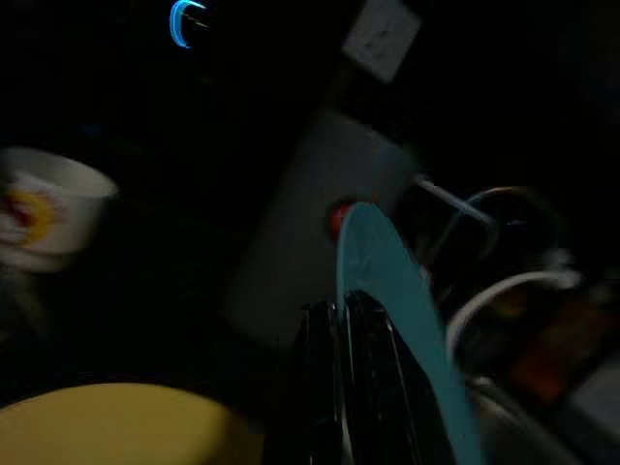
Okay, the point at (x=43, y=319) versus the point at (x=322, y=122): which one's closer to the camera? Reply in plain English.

The point at (x=43, y=319) is closer to the camera.

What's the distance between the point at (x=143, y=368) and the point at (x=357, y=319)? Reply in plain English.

About 0.251 meters.

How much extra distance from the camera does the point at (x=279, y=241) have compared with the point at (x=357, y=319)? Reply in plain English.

That's about 0.299 meters.

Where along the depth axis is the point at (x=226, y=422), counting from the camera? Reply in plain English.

Around 0.245 meters.

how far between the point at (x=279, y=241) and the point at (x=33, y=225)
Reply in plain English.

I get 0.205 meters.

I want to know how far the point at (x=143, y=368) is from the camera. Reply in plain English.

Around 0.287 meters.

